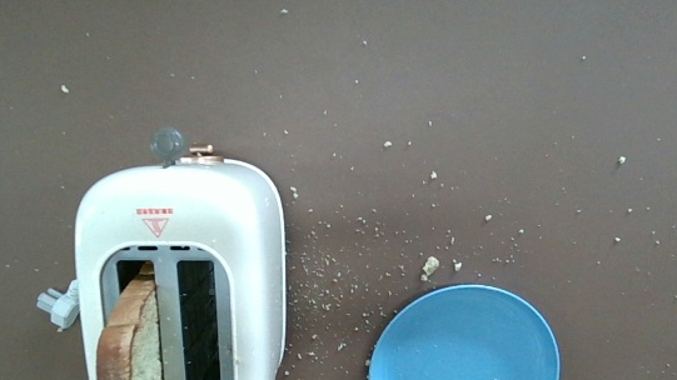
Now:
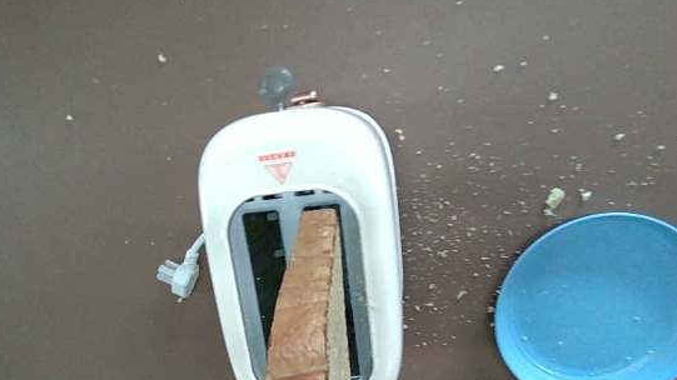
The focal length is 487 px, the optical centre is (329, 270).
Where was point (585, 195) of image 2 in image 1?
[457, 266]
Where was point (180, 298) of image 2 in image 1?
[60, 328]
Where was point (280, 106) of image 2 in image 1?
[168, 164]
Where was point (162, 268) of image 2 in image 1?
[42, 296]
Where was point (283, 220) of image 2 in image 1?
[157, 271]
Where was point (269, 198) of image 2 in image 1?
[145, 248]
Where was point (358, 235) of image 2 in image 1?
[228, 292]
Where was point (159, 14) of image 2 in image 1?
[66, 46]
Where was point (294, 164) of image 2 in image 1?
[171, 220]
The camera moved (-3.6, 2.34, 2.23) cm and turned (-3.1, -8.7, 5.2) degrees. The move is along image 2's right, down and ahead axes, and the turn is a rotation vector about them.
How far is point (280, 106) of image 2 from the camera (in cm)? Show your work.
Same point in image 1: (168, 164)
Lens distortion: small
Without the rotation = (168, 164) rotated by (3.1, 8.7, -5.2) degrees = (235, 152)
Shift in y = 152 - 106 = 46 px
Pixels from centre = 152 - 270 = -118 px
Depth = (focal length * move down - pixels from centre * move ahead) / shift = (487 * 2.34 - (-118) * 2.23) / 46 = (1139.58 - (-263.14)) / 46 = 1402.72 / 46 = 30.5 cm
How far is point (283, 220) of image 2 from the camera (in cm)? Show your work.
Same point in image 1: (157, 271)
Lens distortion: small
Without the rotation = (157, 271) rotated by (3.1, 8.7, -5.2) degrees = (236, 257)
Shift in x = 236 - 283 = -47 px
Pixels from centre = 236 - 329 = -93 px
Depth = (focal length * move right - pixels from centre * move ahead) / shift = (487 * (-3.6) - (-93) * 2.23) / (-47) = (-1753.2 - (-207.39)) / (-47) = -1545.81 / (-47) = 32.9 cm
